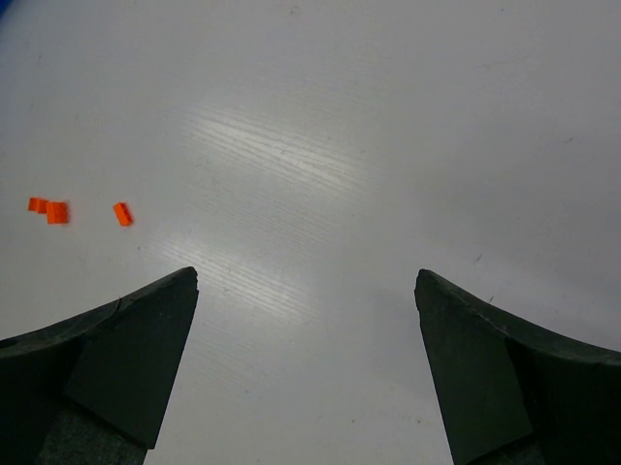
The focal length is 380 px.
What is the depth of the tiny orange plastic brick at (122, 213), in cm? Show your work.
Actual size ≈ 2.7 cm
Opposite edges: (117, 203), (128, 225)
Size in pixels = √((128 − 117)² + (225 − 203)²) = 25 px
Distance from the camera = focal length × actual size / size in pixels = 380 × 2.7 / 25 = 41.0 cm
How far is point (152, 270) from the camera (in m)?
0.394
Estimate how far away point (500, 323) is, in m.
0.091
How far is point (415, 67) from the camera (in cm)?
32.5
